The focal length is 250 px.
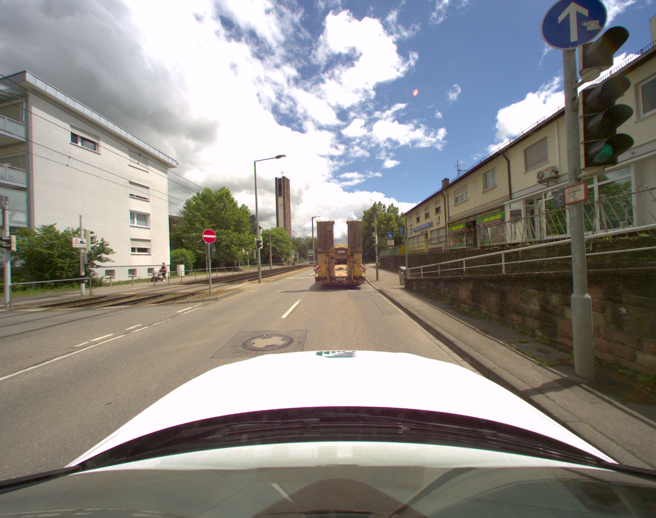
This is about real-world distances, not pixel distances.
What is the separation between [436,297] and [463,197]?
56.5ft

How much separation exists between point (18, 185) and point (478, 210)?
31399 millimetres

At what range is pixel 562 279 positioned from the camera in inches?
138

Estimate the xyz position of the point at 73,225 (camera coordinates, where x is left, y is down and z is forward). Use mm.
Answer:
(19395, -2356, 18388)

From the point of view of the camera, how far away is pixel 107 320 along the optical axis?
6580mm

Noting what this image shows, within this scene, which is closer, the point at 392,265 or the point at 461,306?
the point at 461,306

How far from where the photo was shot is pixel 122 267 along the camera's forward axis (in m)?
21.7

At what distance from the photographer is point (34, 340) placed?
4.95m

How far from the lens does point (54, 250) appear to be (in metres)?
14.5

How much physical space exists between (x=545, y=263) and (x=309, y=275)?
19372mm

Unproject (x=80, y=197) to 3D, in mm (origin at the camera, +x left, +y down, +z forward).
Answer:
(19381, -4547, 18891)

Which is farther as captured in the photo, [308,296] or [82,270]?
[82,270]

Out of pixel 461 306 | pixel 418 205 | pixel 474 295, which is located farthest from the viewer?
pixel 418 205

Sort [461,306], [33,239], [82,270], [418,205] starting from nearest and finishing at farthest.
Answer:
[461,306]
[33,239]
[82,270]
[418,205]

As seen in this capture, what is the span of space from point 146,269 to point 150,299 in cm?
1599

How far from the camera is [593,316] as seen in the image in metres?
3.12

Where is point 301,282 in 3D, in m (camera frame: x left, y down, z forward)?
(2.16, 1.66, 16.84)

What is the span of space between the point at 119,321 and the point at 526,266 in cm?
1143

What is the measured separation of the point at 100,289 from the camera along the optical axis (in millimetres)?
15976

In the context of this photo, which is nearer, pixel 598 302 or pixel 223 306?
pixel 598 302

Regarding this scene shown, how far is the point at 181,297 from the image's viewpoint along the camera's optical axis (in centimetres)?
1113

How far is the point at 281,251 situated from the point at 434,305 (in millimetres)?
65579

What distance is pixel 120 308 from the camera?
8.25 m
